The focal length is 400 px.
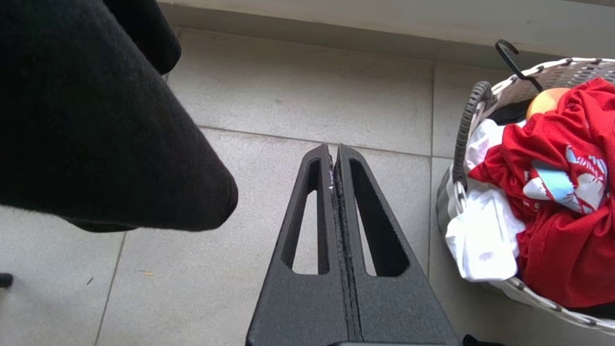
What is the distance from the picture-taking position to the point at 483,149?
1.651ft

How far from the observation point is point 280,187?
80.2 centimetres

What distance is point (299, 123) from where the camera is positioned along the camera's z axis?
2.775ft

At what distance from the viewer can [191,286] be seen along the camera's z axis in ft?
2.415

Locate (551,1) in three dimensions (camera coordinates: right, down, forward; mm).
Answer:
(424, -299, 702)

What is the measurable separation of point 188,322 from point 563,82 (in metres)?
0.715

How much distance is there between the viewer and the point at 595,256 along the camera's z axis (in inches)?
16.56

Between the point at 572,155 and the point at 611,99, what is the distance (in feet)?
0.440

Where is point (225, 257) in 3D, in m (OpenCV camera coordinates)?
(-0.158, 0.161, 0.757)

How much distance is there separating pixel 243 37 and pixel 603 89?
673 millimetres

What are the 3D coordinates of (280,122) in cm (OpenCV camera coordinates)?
(-6.0, -10.8, 84.3)

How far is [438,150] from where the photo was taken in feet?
2.794

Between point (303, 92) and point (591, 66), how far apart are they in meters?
0.508

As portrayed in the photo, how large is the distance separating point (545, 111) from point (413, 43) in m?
0.408

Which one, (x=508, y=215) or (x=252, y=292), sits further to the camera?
(x=252, y=292)

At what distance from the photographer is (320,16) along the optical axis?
80.5 cm

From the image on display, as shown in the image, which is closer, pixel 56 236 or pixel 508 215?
pixel 508 215

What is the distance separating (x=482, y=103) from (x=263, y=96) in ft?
1.535

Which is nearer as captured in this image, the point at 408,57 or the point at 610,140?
the point at 610,140

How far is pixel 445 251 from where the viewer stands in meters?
0.790

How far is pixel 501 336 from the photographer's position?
2.471ft
